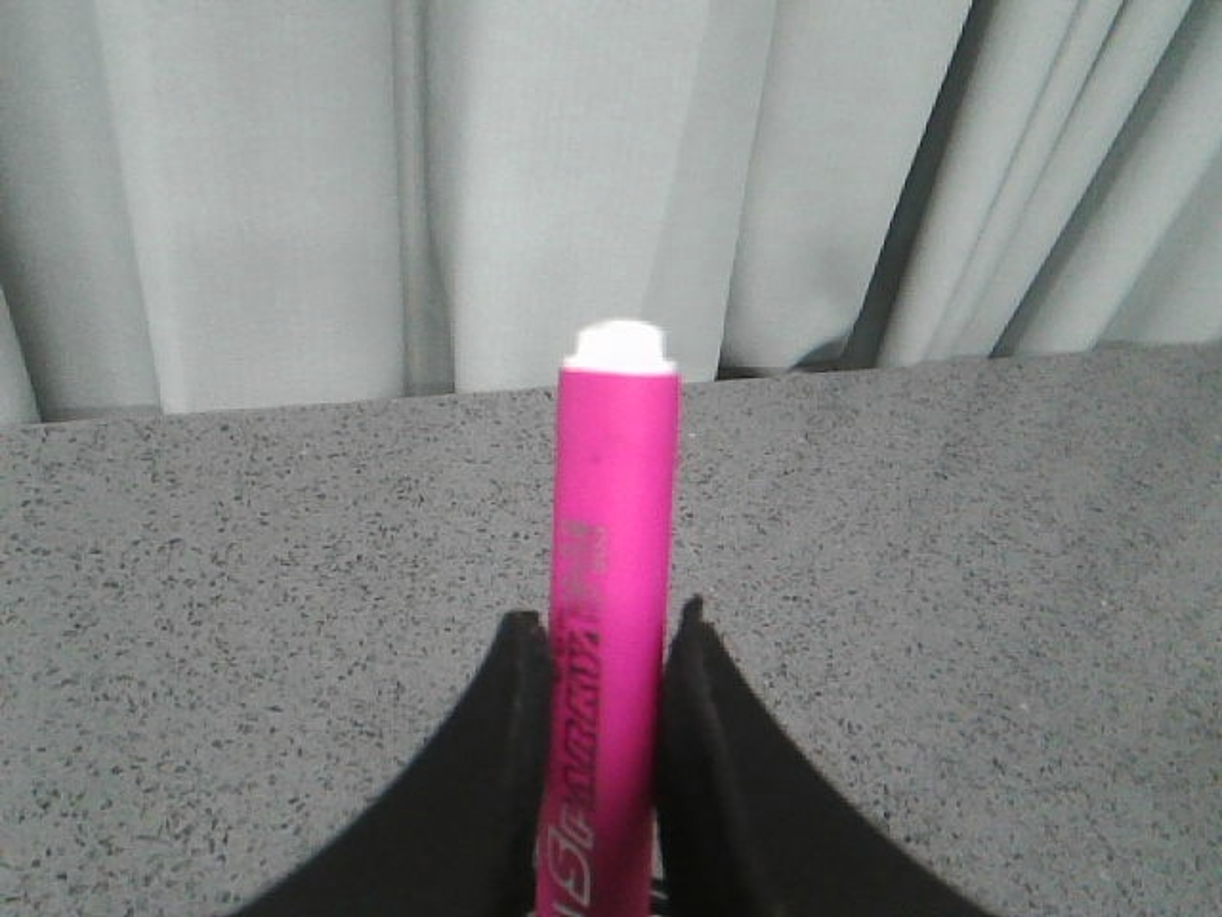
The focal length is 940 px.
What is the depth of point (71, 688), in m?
0.267
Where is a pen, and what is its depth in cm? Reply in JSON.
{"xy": [611, 575], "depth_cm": 9.8}
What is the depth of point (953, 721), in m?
0.319
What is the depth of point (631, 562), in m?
0.099
